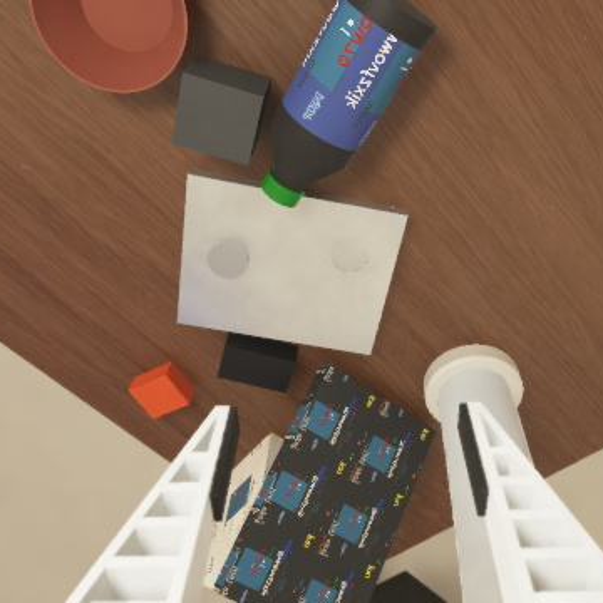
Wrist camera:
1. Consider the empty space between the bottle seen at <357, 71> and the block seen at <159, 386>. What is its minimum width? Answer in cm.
21 cm.
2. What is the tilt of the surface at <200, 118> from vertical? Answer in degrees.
90 deg.
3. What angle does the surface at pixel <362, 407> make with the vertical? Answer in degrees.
39 deg.
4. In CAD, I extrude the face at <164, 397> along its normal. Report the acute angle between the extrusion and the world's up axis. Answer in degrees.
0 deg.
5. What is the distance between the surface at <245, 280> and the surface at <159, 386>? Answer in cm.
14 cm.
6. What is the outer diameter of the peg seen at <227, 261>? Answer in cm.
3 cm.
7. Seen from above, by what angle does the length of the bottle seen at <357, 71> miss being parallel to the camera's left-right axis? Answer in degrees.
61 deg.
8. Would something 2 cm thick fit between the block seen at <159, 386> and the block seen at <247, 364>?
Yes.
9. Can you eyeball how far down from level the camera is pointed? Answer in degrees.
57 deg.
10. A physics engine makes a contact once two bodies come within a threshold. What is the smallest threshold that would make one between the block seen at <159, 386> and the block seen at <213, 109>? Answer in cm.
23 cm.
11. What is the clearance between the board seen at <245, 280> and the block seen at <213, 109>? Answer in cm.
3 cm.
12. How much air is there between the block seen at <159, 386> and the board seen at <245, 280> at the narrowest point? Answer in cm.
5 cm.
